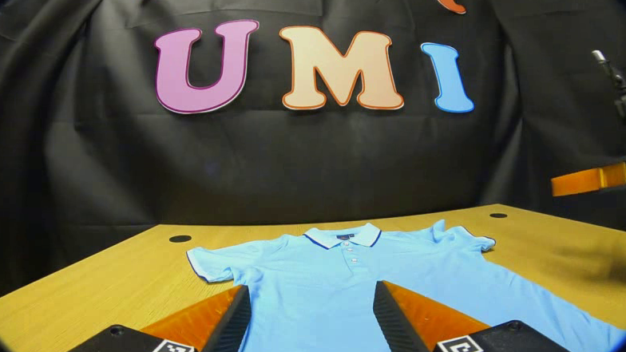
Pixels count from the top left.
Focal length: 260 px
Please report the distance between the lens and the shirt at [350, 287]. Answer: 285 mm.
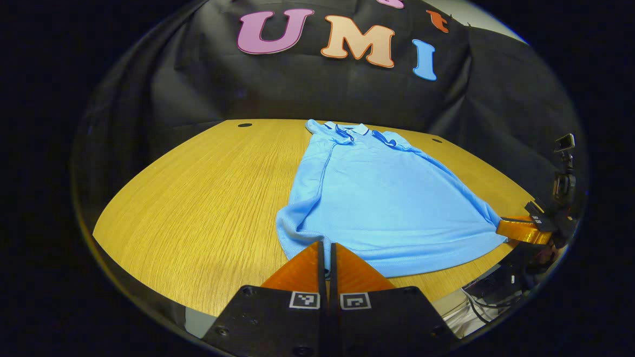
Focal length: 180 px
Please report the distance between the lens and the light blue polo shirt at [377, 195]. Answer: 234 mm.
